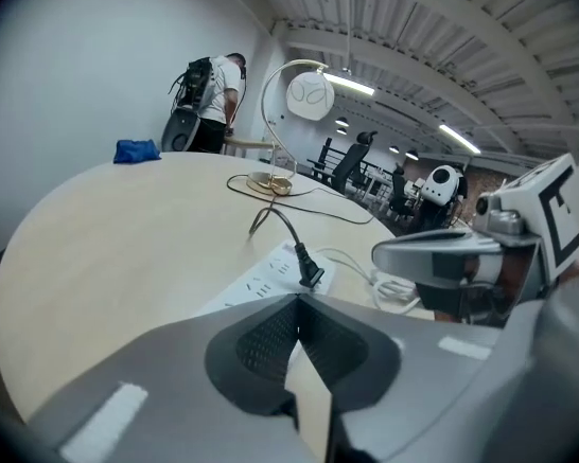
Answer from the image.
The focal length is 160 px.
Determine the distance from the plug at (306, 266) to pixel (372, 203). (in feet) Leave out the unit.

13.0

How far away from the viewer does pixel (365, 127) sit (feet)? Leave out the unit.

11.7

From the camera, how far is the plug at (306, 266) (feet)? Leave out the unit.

0.5

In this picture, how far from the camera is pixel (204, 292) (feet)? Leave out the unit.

0.5

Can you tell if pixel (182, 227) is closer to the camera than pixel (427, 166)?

Yep

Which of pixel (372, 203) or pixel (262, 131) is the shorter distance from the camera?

pixel (262, 131)

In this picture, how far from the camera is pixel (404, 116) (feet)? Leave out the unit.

9.1

